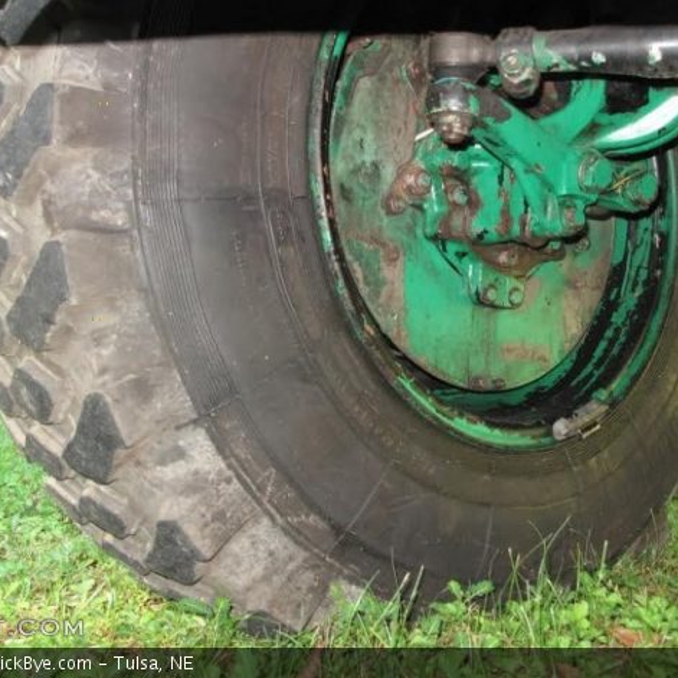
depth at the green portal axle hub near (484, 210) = 5.4 feet
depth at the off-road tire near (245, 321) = 4.5 feet
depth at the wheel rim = 5.6 feet
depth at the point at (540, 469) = 5.4 feet
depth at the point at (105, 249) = 4.3 feet
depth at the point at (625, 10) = 4.6 feet
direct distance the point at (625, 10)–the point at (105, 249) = 2.0 feet
